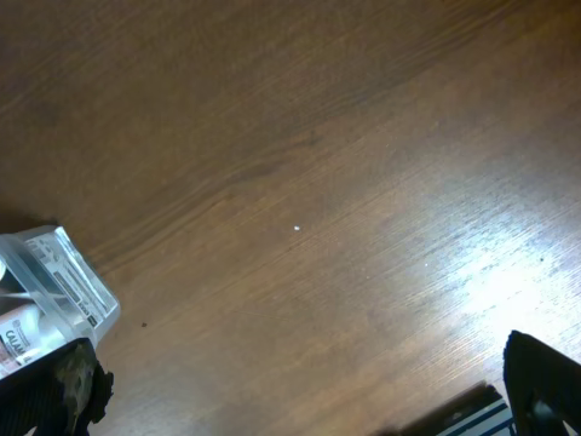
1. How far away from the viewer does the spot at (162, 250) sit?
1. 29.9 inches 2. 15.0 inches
2
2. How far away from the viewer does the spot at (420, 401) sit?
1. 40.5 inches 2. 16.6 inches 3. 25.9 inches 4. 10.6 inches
2
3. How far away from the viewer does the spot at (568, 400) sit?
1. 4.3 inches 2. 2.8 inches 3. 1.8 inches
2
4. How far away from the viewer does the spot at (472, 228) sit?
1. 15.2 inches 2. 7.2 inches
1
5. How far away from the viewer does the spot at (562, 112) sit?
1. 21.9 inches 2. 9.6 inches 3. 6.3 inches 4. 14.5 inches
4
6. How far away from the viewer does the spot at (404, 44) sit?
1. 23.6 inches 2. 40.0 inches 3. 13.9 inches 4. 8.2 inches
3
